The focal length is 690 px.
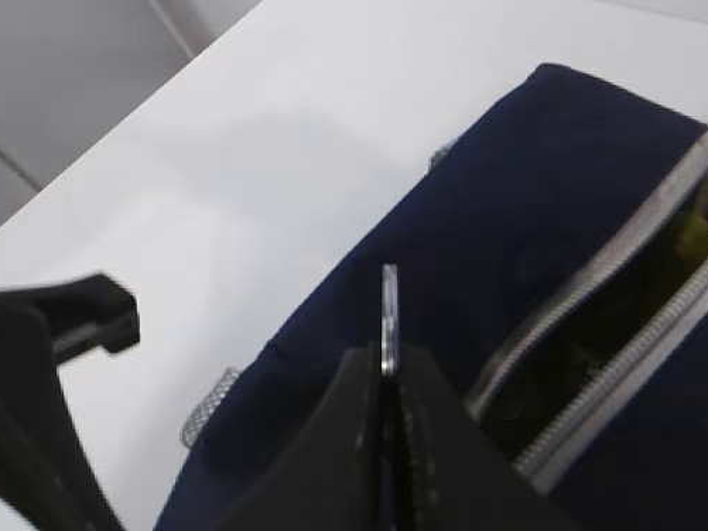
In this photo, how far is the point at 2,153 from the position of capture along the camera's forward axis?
1.215m

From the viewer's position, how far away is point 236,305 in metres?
0.528

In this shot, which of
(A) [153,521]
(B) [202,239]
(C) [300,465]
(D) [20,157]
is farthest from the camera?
(D) [20,157]

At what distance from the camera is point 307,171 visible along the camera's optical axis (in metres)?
0.588

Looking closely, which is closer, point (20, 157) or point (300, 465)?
point (300, 465)

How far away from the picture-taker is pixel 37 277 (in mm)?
641

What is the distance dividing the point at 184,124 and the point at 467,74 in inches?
11.39

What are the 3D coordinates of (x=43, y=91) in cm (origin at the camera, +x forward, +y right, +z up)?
(127.2, -55.3, 31.2)

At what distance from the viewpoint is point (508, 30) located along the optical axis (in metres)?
0.597

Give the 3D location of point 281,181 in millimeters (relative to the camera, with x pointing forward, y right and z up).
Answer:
(593, -61, 72)

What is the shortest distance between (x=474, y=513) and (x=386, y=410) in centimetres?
3.5

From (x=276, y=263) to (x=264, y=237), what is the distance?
0.032 metres

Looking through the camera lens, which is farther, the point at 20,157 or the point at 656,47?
the point at 20,157

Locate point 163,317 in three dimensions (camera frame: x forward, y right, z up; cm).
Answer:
(55.0, -14.7, -4.0)

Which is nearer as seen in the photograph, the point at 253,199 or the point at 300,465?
the point at 300,465

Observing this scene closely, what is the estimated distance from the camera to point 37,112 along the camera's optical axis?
50.06 inches

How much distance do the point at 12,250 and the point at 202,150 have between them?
20.3cm

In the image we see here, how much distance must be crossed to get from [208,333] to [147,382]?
0.054m

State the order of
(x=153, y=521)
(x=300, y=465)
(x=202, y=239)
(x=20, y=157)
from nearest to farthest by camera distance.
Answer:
1. (x=300, y=465)
2. (x=153, y=521)
3. (x=202, y=239)
4. (x=20, y=157)

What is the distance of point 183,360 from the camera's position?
0.515 metres

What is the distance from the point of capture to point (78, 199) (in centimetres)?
68.9

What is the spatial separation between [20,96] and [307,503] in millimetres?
1339

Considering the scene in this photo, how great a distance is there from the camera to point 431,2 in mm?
666
